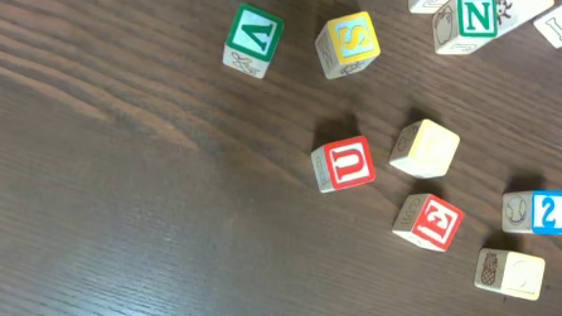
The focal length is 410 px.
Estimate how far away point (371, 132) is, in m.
0.298
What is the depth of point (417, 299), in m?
0.303
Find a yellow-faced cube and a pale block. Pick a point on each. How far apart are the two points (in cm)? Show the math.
Yellow-faced cube: at (348, 47), depth ≈ 26.3 cm
Pale block: at (465, 18), depth ≈ 27.5 cm
Gap across the image ≈ 8.6 cm
Depth gap = 27.5 − 26.3 = 1.2 cm
Distance = √(gap across the image² + depth gap²) = √(8.6² + 1.2²) = 8.7 cm
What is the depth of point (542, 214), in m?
0.284
